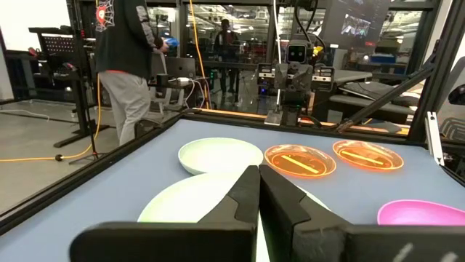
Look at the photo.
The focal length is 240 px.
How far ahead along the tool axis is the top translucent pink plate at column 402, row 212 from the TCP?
about 19.6 cm
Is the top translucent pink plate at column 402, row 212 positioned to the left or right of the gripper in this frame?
right
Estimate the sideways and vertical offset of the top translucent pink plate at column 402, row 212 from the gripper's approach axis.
24.4 cm right, 17.7 cm down
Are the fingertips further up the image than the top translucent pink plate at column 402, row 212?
yes
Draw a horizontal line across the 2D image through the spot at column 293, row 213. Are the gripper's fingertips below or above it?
above
